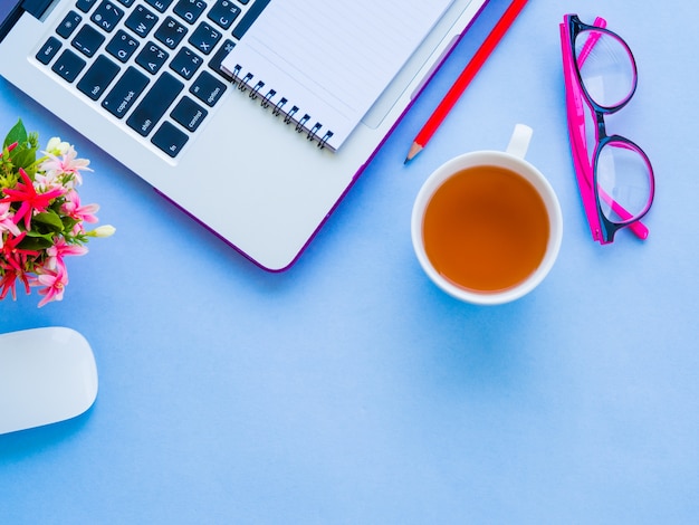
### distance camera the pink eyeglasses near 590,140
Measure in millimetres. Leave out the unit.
664

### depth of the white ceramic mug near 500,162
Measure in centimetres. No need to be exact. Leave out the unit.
61

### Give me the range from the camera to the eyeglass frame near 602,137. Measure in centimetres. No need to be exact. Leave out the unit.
65

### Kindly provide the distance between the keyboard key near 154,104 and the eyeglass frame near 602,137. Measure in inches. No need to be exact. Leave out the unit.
10

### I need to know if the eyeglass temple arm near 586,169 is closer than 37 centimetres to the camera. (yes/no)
No

